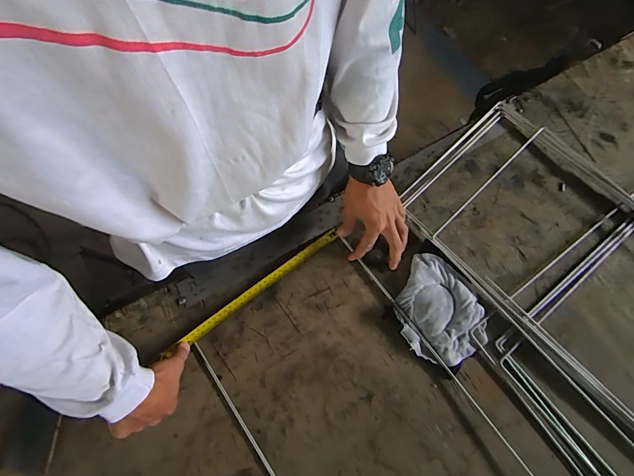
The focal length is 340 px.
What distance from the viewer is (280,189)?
414 mm

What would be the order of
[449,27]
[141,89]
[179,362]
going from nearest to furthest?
[141,89], [179,362], [449,27]

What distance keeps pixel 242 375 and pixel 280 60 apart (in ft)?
1.54

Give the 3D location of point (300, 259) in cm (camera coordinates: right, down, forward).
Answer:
(-2.8, 3.6, 58.4)

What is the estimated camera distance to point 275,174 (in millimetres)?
306

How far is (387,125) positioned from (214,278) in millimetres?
366

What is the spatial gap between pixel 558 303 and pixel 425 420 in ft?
0.98

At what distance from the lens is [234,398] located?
20.81 inches

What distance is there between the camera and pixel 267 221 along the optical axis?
0.44 metres

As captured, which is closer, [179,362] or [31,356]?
[31,356]

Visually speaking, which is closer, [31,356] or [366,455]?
[31,356]

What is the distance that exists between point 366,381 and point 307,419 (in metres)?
0.11

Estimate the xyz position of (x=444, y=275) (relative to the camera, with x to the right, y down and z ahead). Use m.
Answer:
(0.211, 0.061, 0.564)

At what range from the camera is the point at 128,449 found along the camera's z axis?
50.5 cm

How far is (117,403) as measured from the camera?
36.8 cm

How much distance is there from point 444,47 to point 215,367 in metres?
1.74

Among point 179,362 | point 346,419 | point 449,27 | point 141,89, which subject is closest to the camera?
point 141,89

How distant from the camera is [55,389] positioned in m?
0.33

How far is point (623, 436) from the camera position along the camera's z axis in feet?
1.71

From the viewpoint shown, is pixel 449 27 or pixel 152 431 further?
pixel 449 27

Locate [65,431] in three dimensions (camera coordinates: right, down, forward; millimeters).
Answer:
(-377, 291, 512)

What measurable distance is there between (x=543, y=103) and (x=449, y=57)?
1.13 meters

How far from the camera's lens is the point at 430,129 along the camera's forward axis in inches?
61.49
